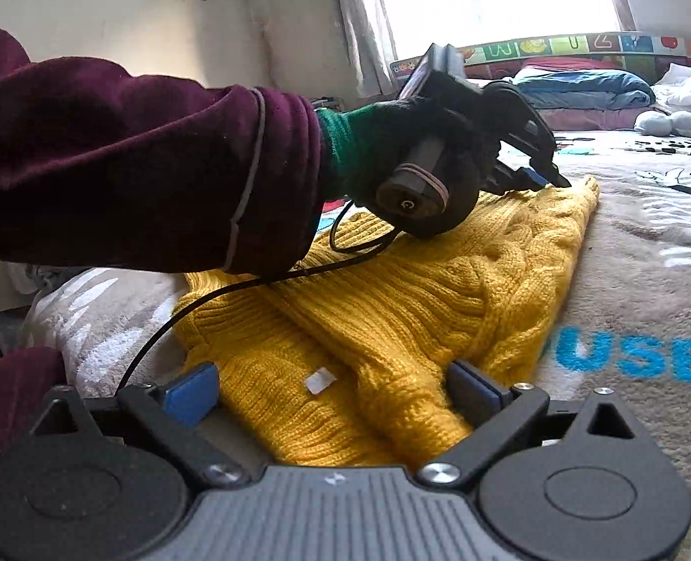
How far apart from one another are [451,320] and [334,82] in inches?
85.13

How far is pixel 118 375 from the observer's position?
0.23m

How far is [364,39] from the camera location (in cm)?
167.2

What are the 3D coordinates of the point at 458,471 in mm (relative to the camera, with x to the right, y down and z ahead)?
(21, 35, 59)

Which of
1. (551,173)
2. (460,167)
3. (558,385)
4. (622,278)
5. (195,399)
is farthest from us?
(551,173)

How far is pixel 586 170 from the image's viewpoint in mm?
427

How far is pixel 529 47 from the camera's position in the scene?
128.6 cm

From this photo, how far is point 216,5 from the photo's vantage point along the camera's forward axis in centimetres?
184.5

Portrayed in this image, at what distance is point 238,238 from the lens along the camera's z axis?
202 mm

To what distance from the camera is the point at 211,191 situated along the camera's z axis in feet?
0.59

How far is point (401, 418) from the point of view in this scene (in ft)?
0.41

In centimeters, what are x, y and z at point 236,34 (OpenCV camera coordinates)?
(-71.2, -164.5, 199.8)

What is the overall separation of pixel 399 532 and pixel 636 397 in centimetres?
12.6

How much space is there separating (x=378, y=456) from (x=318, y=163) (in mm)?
159

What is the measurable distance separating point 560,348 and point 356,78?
1985 mm

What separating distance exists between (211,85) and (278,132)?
2208 mm

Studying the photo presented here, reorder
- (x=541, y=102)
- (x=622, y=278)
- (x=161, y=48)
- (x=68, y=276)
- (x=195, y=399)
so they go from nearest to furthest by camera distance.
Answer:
1. (x=195, y=399)
2. (x=622, y=278)
3. (x=68, y=276)
4. (x=541, y=102)
5. (x=161, y=48)

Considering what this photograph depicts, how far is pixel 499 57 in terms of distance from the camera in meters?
1.40

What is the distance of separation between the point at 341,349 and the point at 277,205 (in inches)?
3.47

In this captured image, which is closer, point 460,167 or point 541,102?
point 460,167

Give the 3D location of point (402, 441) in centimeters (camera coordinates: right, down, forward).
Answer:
(2.1, 5.7, 12.2)

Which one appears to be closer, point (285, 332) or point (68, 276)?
point (285, 332)

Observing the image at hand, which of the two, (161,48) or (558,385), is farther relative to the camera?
(161,48)
